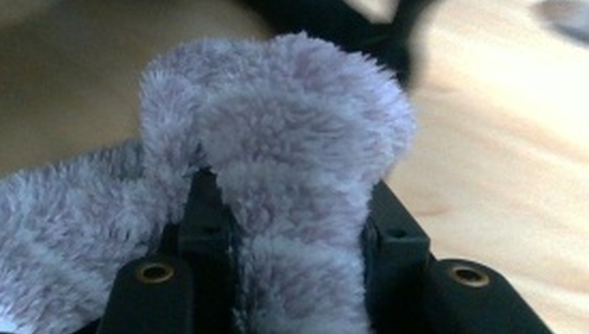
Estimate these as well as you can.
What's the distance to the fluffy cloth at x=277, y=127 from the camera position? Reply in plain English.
Around 97 mm.
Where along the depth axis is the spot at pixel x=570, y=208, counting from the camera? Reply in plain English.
169 mm, roughly.
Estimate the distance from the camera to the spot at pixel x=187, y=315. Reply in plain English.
Close to 61 mm.
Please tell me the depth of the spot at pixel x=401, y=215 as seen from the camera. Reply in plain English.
87 mm.
